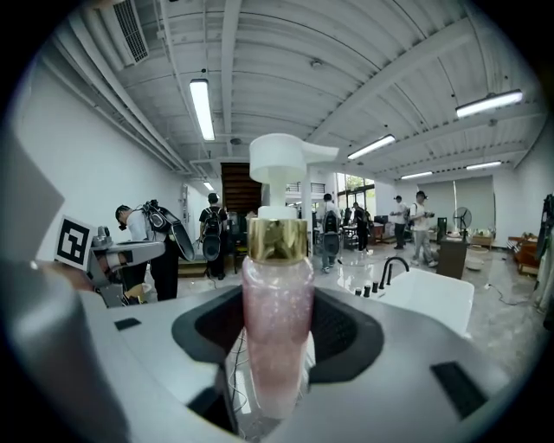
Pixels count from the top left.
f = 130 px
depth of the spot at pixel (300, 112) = 1.81 meters.
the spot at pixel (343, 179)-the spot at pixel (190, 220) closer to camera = The spot at pixel (190, 220).
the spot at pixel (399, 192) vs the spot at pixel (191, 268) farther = The spot at pixel (399, 192).
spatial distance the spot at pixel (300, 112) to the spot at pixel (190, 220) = 4.59 meters.
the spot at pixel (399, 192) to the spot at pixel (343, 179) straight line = 2.56 meters.
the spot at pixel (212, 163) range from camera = 3.12 meters.
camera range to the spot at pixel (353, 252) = 3.82 meters.
